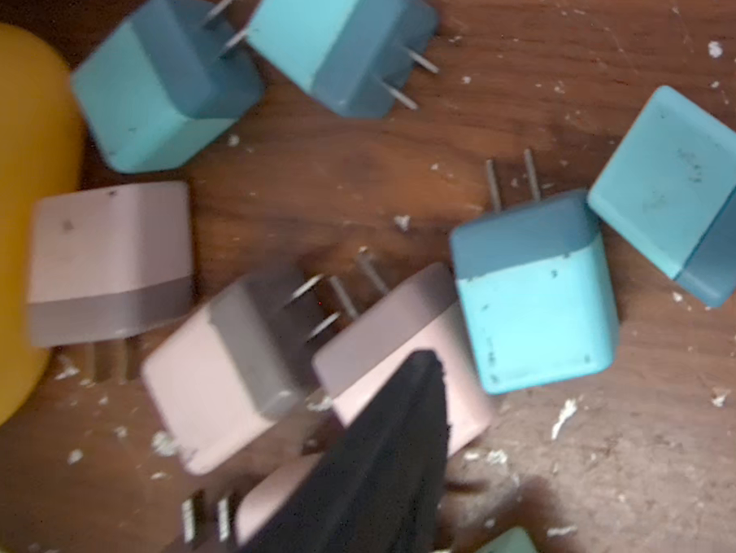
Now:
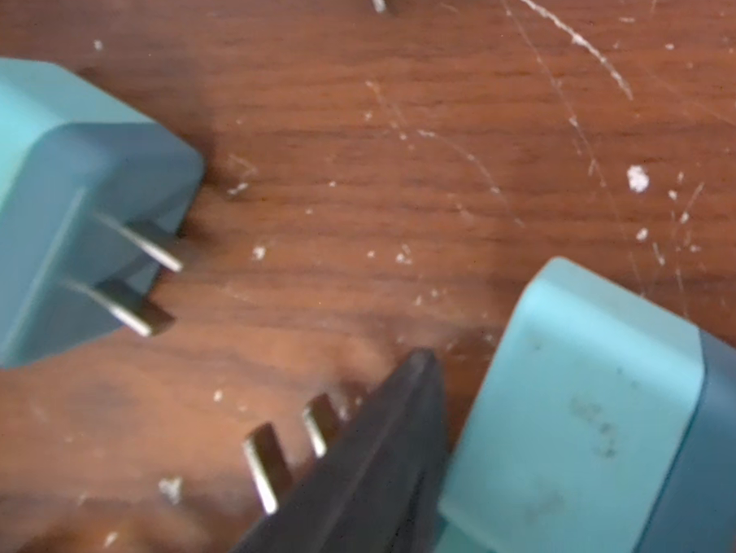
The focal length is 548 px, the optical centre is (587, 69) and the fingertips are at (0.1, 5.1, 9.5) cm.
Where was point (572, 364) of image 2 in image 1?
[682, 129]
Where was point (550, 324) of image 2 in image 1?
[670, 106]
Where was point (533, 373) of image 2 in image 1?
[658, 132]
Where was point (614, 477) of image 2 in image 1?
[698, 193]
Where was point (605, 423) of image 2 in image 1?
[697, 164]
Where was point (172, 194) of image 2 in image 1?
[423, 34]
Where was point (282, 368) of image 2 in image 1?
[477, 152]
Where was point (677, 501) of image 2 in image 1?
[732, 213]
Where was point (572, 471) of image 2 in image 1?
[674, 187]
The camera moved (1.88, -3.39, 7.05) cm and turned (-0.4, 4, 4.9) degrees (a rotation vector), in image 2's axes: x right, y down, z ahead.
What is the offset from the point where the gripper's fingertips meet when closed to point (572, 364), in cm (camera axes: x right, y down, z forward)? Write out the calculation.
Same point in image 1: (682, 129)
Lens distortion: small
Corrected for the turn = (682, 129) rotated by (0.4, -4, -4.9) degrees = (648, 118)
Disparity in y = 118 - 364 = -246 px
Pixels from centre = 118 - 69 = 49 px
Depth = (focal length * move down - pixels from centre * move ahead) / disparity = (548 * (-3.39) - 49 * 7.05) / (-246) = (-1857.72 - 345.45) / (-246) = -2203.17 / (-246) = 9.0 cm
Right of the camera ~ -0.3 cm
Down from the camera ~ 4.5 cm
Offset = (right, down, depth) - fingertips = (-0.3, 4.5, 9.0) - (0.1, 5.1, 9.5) = (-0.4, -0.6, -0.5) cm
If I closed now, would that point be between the fingertips? yes
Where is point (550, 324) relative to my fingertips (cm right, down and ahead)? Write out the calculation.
Same point in image 1: (670, 106)
Lens distortion: small
Corrected for the turn = (670, 106) rotated by (0.4, -4, -4.9) degrees = (634, 96)
Disparity in y = 96 - 324 = -228 px
Pixels from centre = 96 - 69 = 27 px
Depth = (focal length * move down - pixels from centre * move ahead) / disparity = (548 * (-3.39) - 27 * 7.05) / (-228) = (-1857.72 - 190.35) / (-228) = -2048.07 / (-228) = 9.0 cm
Right of the camera ~ -0.6 cm
Down from the camera ~ 3.9 cm
Offset = (right, down, depth) - fingertips = (-0.6, 3.9, 9.0) - (0.1, 5.1, 9.5) = (-0.7, -1.2, -0.5) cm
If I closed now, would that point be between the fingertips? maybe
